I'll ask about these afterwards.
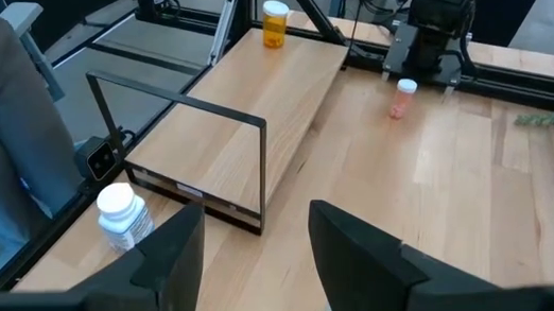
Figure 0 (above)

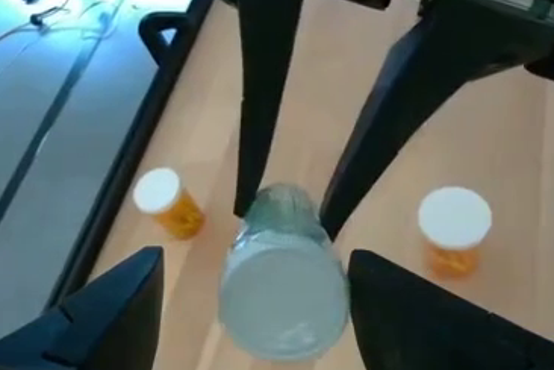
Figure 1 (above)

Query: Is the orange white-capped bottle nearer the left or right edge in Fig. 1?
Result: Left.
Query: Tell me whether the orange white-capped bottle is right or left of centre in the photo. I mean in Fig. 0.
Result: Right.
